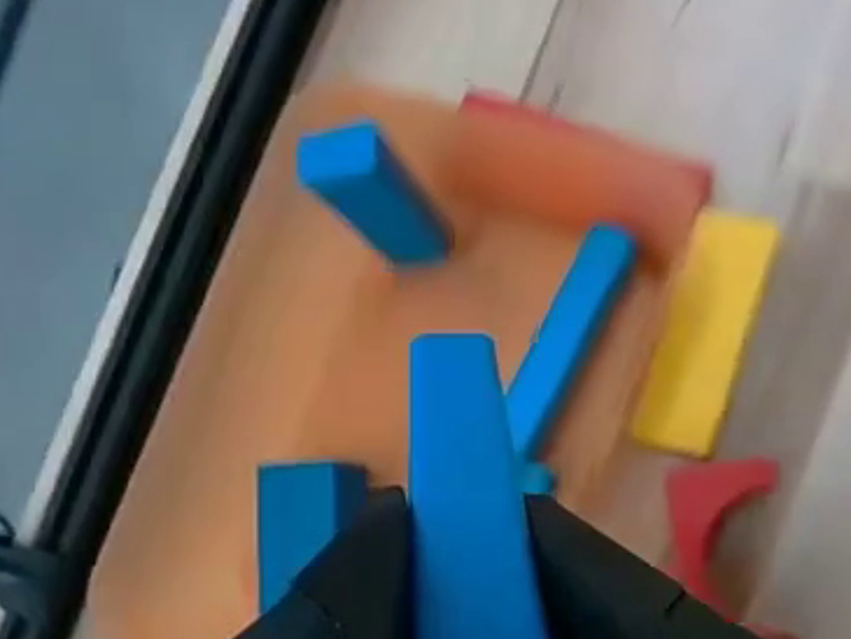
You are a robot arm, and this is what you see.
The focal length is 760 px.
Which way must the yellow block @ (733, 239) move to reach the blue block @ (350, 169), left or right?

left

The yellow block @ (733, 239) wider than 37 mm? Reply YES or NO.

NO

